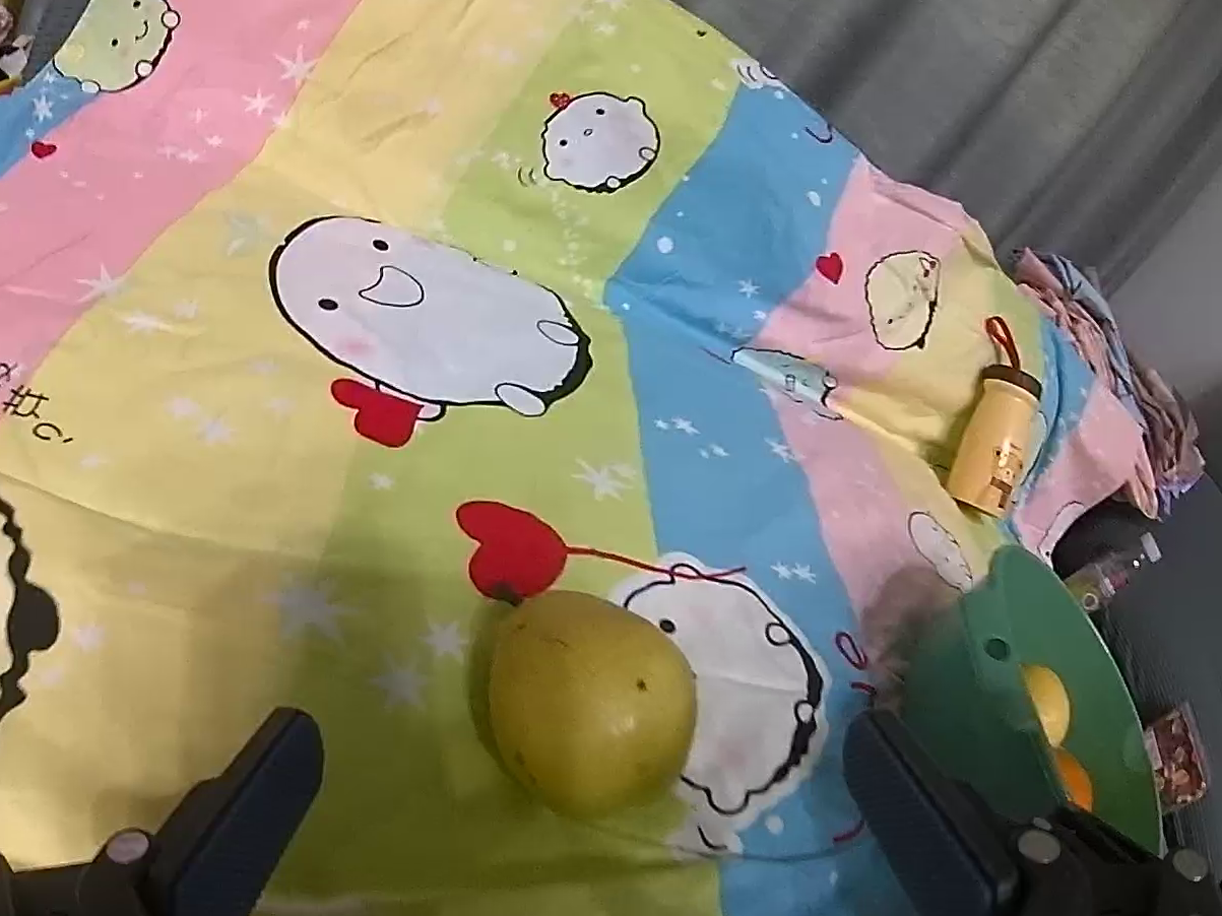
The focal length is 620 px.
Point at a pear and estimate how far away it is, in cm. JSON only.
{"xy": [591, 703], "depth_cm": 14.0}
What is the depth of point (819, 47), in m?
0.62
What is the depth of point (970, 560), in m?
0.44
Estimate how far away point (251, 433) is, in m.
0.18
